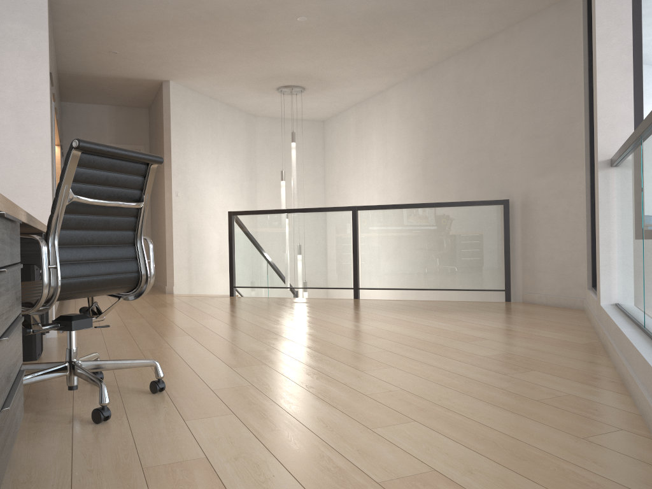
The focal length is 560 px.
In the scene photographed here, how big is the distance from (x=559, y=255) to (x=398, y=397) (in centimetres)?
337

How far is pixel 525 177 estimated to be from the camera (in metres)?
5.40

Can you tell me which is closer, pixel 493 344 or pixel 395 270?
pixel 493 344

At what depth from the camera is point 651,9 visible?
3525 millimetres

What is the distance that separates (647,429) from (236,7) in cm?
453

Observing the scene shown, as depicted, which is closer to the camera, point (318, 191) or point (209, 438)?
point (209, 438)

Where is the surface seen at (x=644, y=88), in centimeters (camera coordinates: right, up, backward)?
(200, 98, -354)

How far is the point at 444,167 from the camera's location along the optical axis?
6.58 metres

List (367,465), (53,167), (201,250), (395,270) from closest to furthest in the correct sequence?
(367,465) < (53,167) < (395,270) < (201,250)

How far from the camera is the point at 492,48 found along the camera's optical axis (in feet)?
19.0

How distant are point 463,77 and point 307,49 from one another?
5.71 feet

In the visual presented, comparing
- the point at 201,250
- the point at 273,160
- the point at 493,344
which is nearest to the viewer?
the point at 493,344

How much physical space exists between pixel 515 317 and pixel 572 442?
282 cm

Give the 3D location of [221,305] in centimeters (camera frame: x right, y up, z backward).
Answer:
(-105, -62, -572)

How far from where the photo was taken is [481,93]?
596cm

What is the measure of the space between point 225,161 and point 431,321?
5007 mm

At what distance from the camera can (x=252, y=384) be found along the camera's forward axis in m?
2.48

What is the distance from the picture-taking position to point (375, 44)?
236 inches

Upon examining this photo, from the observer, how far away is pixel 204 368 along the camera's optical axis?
2.82m

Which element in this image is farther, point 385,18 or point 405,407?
point 385,18

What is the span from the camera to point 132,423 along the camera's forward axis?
1.98 m

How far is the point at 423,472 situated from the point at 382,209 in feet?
15.1

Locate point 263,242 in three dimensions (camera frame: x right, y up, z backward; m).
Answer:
(-0.71, 0.03, -6.49)
